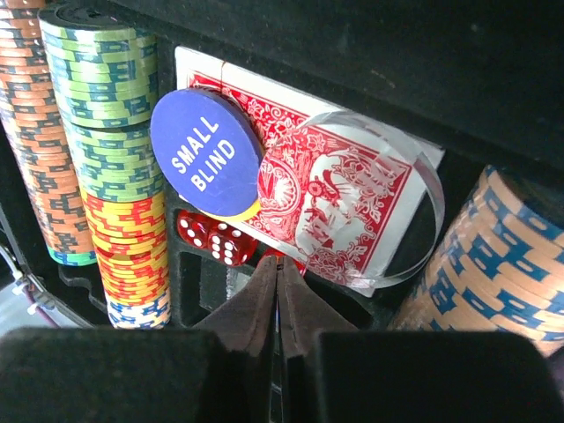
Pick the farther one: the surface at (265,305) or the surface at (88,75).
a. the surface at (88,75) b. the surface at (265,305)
a. the surface at (88,75)
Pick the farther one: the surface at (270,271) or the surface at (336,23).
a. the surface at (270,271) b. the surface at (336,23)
a. the surface at (270,271)
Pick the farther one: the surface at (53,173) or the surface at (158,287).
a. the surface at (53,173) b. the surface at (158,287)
b. the surface at (158,287)
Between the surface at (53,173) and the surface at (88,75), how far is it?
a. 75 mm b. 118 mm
a. 75 mm
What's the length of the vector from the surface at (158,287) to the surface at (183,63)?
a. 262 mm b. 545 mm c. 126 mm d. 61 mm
c. 126 mm
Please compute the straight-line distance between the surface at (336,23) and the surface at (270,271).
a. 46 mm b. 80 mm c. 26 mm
b. 80 mm
